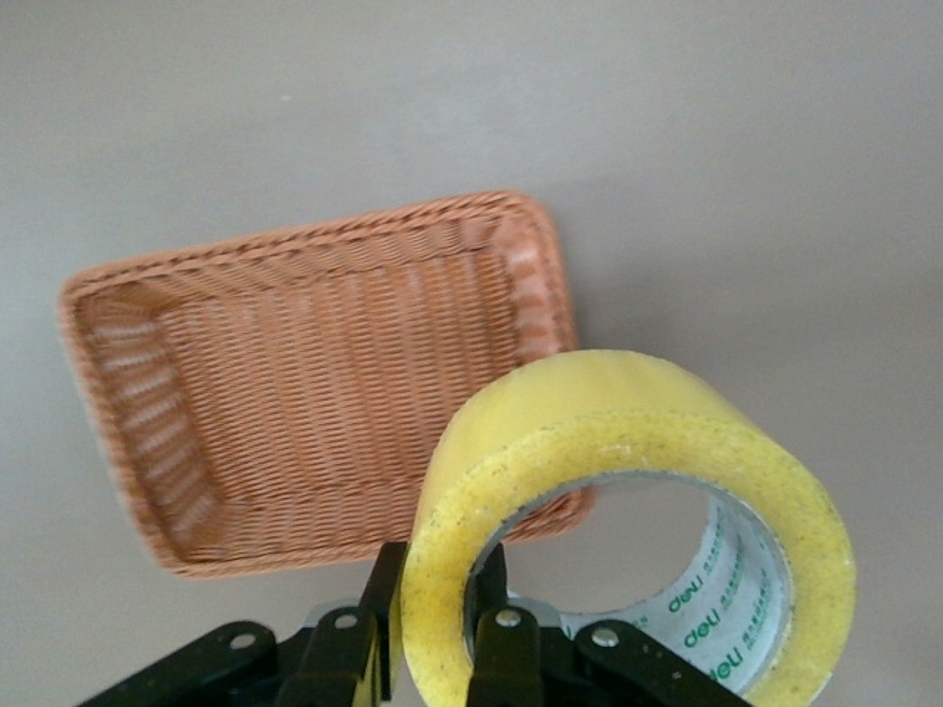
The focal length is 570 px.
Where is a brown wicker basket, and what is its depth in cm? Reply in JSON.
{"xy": [276, 376], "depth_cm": 45.4}
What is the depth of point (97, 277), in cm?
38.2
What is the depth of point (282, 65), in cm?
40.0
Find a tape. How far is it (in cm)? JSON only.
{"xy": [758, 611], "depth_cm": 15.0}
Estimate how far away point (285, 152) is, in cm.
41.5
